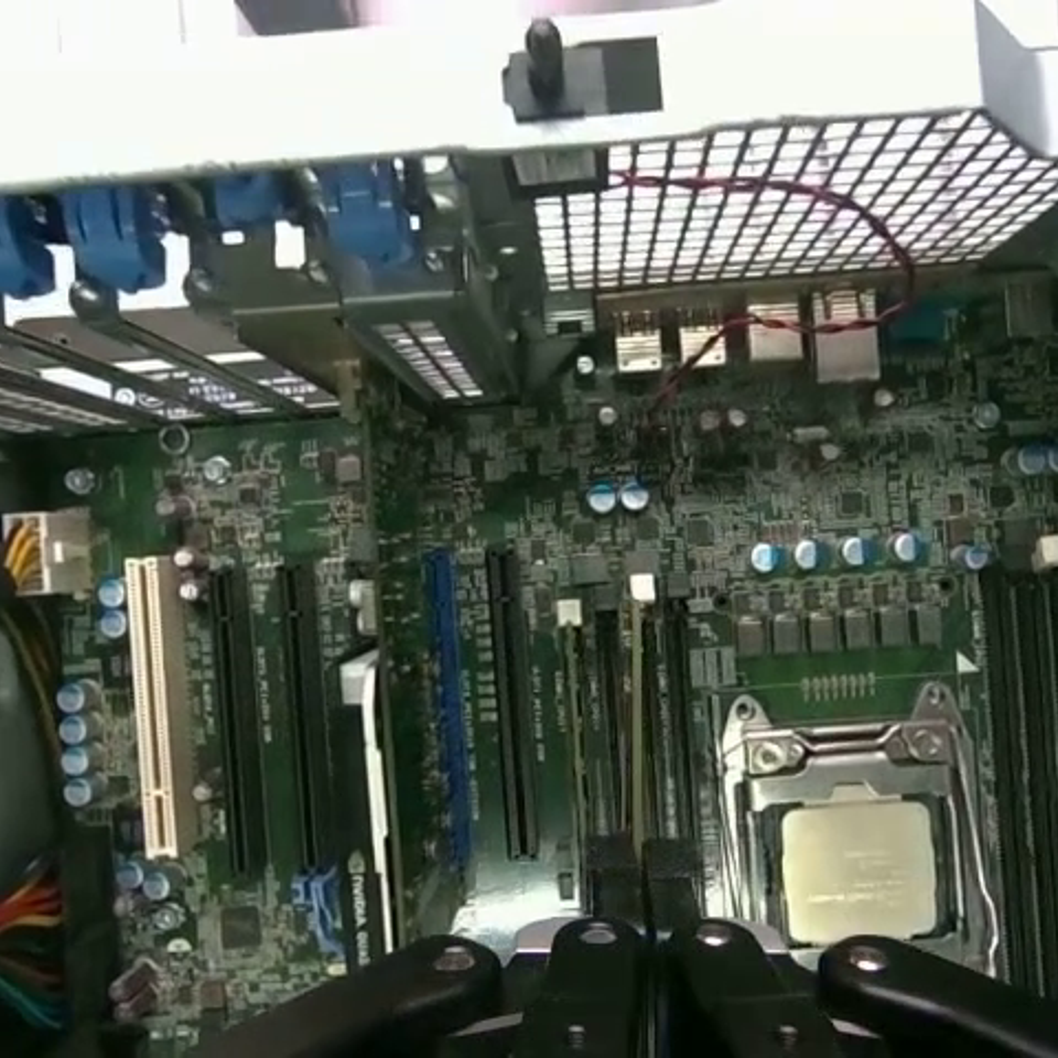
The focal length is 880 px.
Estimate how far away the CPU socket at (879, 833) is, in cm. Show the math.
True span ≈ 7.4 cm
Edges: (726, 844), (979, 826)
Span in the image = √((979 − 726)² + (844 − 826)²) = 254 px
Depth = focal length × true span / span in the image = 880 × 7.4 / 254 = 25.6 cm
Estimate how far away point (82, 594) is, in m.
0.257
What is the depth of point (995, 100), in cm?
11.1
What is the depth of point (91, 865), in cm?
24.5
